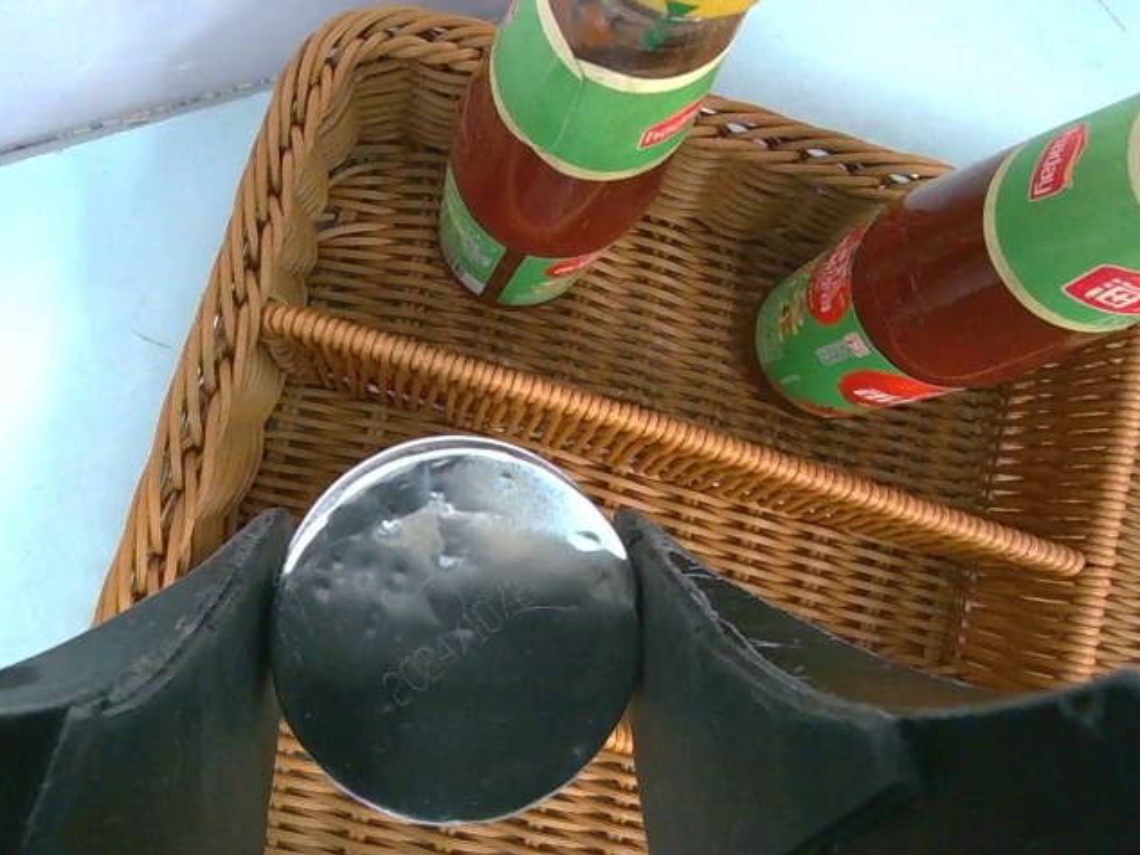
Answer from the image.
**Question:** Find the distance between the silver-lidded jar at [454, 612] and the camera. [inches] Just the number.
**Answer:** 4.3

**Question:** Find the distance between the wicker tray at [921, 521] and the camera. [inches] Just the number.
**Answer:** 8.9

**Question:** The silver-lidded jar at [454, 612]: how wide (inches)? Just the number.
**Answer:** 2.1

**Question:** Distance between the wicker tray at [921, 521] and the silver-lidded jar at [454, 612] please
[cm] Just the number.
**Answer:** 17.8

